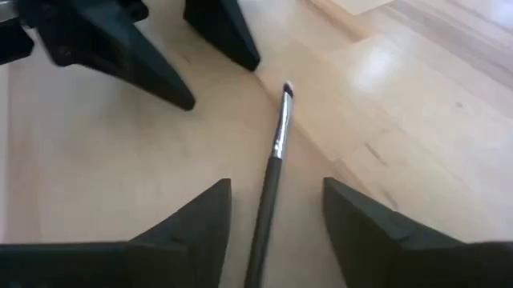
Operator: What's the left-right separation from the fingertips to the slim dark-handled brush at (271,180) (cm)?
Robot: Left 0.4 cm
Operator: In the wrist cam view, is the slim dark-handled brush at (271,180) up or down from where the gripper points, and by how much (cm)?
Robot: Up 0.7 cm
